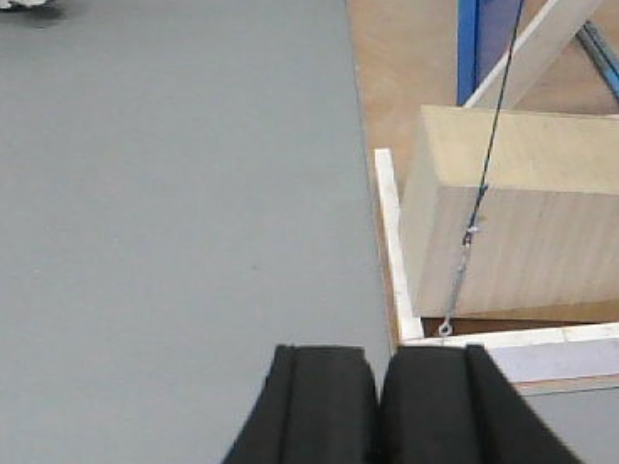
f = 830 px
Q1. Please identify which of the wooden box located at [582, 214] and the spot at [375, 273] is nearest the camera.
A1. the wooden box located at [582, 214]

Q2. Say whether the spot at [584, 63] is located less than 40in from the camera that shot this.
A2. nope

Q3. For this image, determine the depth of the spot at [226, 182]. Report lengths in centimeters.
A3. 177.4cm

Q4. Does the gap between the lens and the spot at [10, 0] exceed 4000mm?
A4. nope

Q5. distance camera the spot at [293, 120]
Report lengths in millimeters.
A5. 1953mm

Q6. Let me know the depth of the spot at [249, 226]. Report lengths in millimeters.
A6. 1650mm

